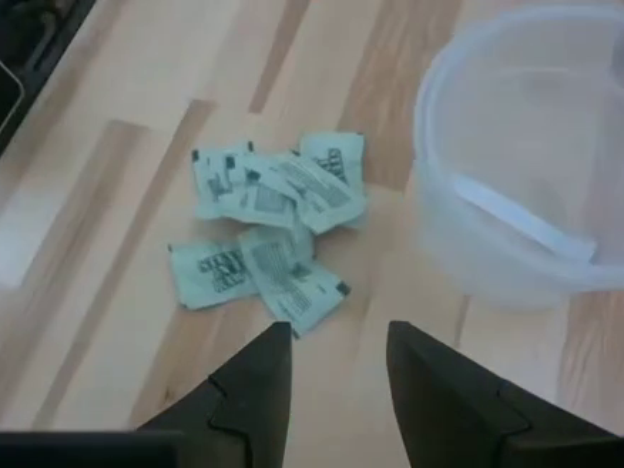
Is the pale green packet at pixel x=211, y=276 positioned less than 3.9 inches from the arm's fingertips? no
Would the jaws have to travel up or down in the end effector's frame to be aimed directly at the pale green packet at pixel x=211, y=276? down
